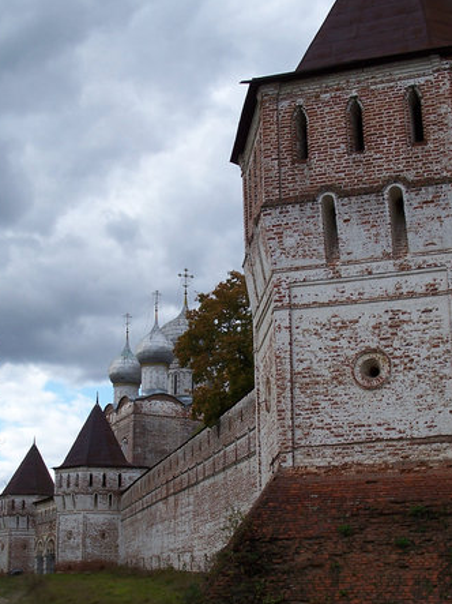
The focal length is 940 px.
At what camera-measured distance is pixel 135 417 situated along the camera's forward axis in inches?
2115

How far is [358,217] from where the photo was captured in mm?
13680

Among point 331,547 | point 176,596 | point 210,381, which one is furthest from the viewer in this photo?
point 210,381

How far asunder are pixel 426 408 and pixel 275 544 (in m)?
2.78

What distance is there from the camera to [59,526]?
44913 mm

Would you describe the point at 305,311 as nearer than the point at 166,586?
Yes

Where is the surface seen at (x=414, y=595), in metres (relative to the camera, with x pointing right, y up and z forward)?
(2.23, -3.46, 10.94)

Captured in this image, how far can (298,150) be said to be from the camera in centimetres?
1446

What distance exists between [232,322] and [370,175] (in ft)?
54.9

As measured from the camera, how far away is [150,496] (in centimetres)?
3712

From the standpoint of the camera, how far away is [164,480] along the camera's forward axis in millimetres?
34566

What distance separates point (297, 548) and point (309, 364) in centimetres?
277

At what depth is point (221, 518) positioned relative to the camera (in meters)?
25.6

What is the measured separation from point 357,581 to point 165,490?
23486mm

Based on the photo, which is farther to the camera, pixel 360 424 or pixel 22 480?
pixel 22 480

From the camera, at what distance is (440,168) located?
1341cm

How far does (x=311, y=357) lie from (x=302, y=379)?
1.11 ft

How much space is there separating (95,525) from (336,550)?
34.4 meters

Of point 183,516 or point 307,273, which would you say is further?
point 183,516

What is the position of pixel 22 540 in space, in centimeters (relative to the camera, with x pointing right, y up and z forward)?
(-1139, -1333, 5226)

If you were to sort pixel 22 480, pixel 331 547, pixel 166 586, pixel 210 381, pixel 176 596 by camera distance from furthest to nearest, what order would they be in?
pixel 22 480, pixel 210 381, pixel 166 586, pixel 176 596, pixel 331 547

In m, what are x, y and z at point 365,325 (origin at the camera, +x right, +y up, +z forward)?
(1.98, -0.33, 13.31)

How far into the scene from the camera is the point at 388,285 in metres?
13.3
